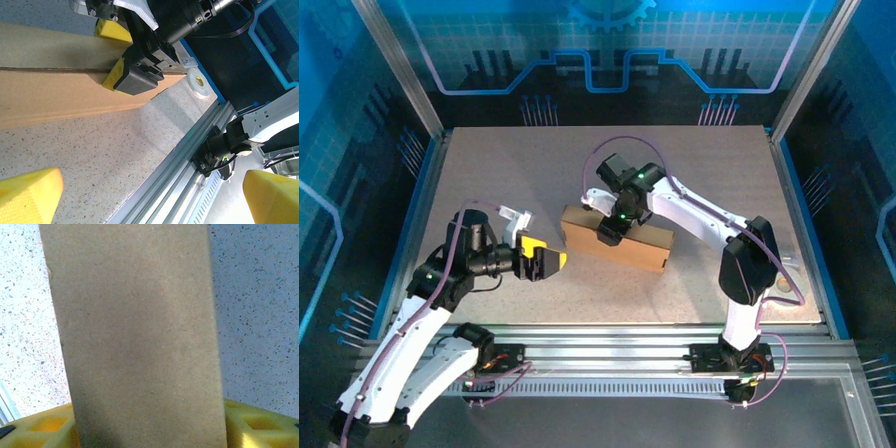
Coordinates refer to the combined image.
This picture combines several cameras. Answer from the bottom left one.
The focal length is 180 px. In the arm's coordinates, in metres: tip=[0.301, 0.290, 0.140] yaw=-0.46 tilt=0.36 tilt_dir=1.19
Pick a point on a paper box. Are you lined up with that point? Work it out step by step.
Paper box: pixel (135, 341)
Where the gripper would land: (153, 405)
Offset right in the picture ≈ -0.004 m
Offset up in the picture ≈ 0.037 m
Picture right, in the arm's axes = (cos(yaw), sin(yaw)) = (cos(-0.46), sin(-0.46)) = (0.896, -0.444)
Picture up, in the arm's axes = (-sin(yaw), cos(yaw)) = (0.444, 0.896)
Move = offset right × picture right + offset up × picture up = -0.004 × (0.896, -0.444) + 0.037 × (0.444, 0.896) = (0.013, 0.035) m
Goal = tip + move = (0.301, 0.290) + (0.013, 0.035) = (0.314, 0.325) m
Distance to move = √(0.013² + 0.035²) = 0.037 m
Lined up (within 0.02 m)? 0.037 ≥ 0.02, so no
